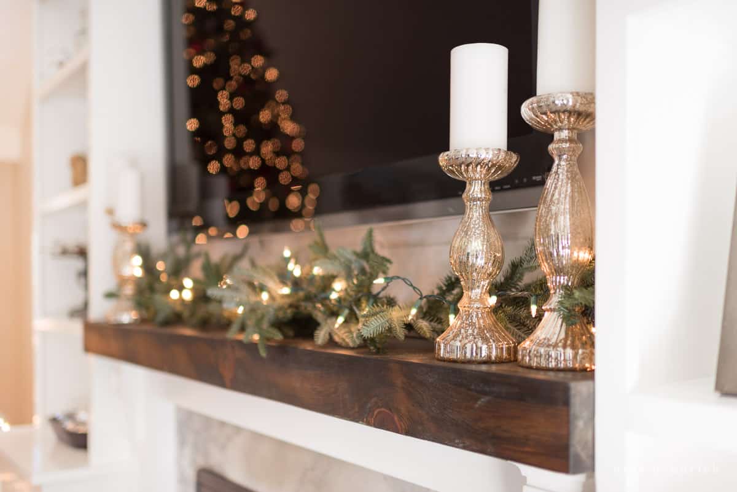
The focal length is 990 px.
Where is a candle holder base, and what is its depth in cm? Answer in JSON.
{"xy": [476, 261], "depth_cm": 142.5}
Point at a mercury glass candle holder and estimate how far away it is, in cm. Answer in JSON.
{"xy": [562, 231], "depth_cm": 133.5}
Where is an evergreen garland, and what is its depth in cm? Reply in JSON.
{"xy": [335, 298], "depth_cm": 171.6}
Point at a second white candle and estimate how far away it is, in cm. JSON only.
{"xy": [478, 96], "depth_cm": 142.0}
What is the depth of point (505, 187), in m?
1.662
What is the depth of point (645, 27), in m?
1.243
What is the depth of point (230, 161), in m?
2.488
